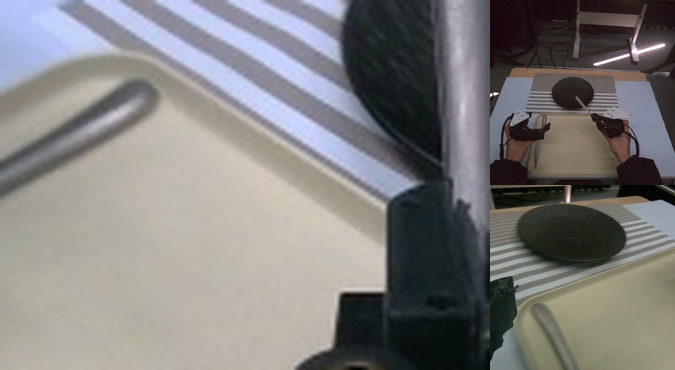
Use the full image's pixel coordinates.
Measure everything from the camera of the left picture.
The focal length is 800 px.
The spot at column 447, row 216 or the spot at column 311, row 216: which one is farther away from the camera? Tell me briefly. The spot at column 311, row 216, it's more distant.
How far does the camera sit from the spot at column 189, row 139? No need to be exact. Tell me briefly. It's roughly 312 mm from the lens.
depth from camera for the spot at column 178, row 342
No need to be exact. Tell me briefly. About 245 mm.
